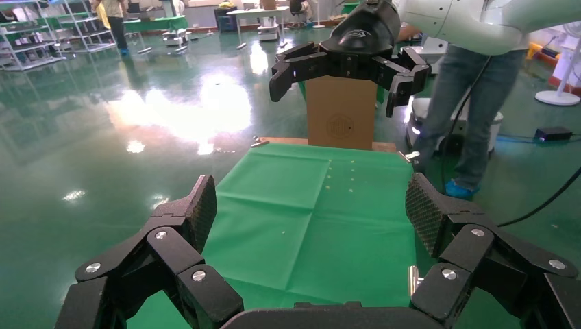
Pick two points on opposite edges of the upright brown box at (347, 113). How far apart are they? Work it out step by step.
Real size ≈ 37.7 cm
Edges: (306, 110), (374, 115)
Size in pixels = sqrt((374 - 306)^2 + (115 - 110)^2) = 68 px
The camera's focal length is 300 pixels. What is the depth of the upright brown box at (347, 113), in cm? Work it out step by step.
Depth = focal length * real size / size in pixels = 300 * 37.7 / 68 = 166.3 cm
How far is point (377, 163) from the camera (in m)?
1.018
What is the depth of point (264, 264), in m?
0.673
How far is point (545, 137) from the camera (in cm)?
229.1
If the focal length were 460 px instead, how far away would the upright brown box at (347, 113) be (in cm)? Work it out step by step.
Depth = focal length * real size / size in pixels = 460 * 37.7 / 68 = 255.0 cm
